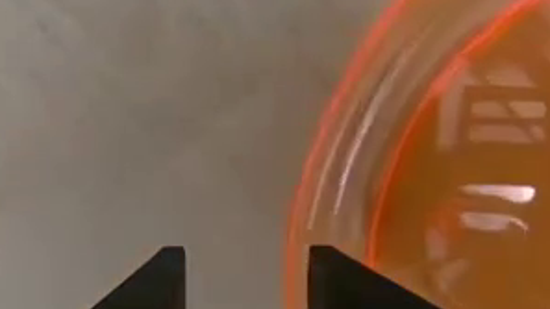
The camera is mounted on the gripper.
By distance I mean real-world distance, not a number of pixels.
<question>how far pixel column 502, row 198 from pixel column 95, row 150</question>
<answer>About 7.9 cm.</answer>
<question>Is pixel column 399, row 26 nearer than 14 cm to the camera or not?</question>
<answer>Yes.</answer>
<question>Say the depth of the orange plate at column 517, row 182.</question>
<answer>Around 11.6 cm.</answer>
<question>How far is pixel column 95, row 150 from me, looking through this camera?</question>
<answer>I'd estimate 12.1 cm.</answer>
<question>camera to pixel column 417, row 232 distance pls</question>
<answer>Around 11.9 cm.</answer>
<question>Depth reading at pixel column 502, row 198?</question>
<answer>11.7 cm.</answer>
